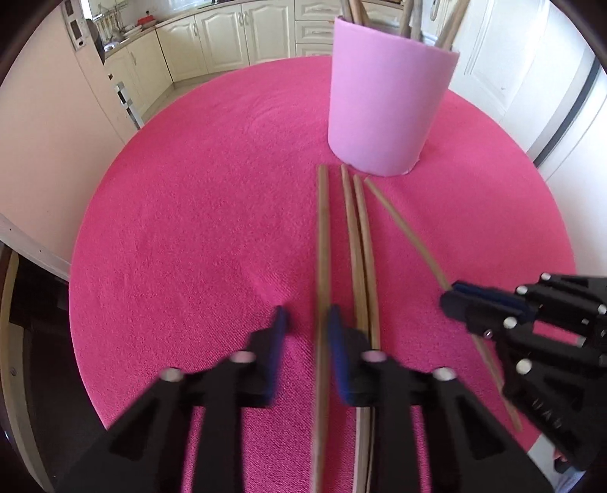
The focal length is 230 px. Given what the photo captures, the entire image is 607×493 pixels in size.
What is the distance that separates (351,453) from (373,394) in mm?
72

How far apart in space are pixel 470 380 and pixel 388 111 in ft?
0.602

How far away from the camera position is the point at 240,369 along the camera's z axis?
0.074m

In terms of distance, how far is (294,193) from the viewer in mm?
167

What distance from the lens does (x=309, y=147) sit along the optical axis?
18.7cm

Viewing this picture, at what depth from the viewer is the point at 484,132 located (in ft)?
0.707

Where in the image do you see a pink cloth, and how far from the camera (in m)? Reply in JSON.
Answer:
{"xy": [190, 228], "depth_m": 0.156}

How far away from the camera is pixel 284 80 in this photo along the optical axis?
0.244m

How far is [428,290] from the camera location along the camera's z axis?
5.40 inches

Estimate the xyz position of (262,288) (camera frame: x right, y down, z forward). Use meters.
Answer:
(-0.027, 0.021, 0.139)

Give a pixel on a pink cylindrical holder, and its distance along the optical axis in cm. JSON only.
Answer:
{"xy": [387, 106], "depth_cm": 11.7}

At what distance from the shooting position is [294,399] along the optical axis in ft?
0.370

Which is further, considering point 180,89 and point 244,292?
point 180,89

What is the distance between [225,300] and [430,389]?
12.0 cm

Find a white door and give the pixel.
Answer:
(512, 76)

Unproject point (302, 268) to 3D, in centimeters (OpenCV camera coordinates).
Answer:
(-0.2, 0.9, 14.4)

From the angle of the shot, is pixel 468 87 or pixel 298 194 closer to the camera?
pixel 298 194

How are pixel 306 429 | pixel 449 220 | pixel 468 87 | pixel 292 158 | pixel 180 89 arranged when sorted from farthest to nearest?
pixel 180 89 > pixel 468 87 > pixel 292 158 > pixel 449 220 > pixel 306 429

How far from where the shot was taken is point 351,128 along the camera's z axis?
14.9cm

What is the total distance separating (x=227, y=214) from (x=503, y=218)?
0.244 metres
